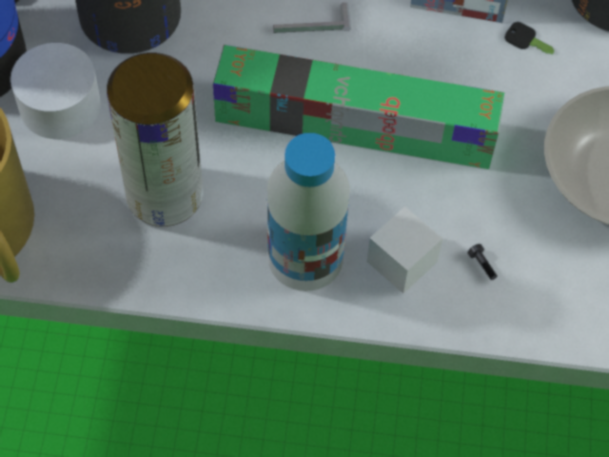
measured distance the hex key near (319, 25) to the bottle near (307, 214) (mm):
232
camera distance point (145, 38) minus the can near (156, 137) (mm):
152
d(the can near (156, 137), point (328, 207)) (mm):
113
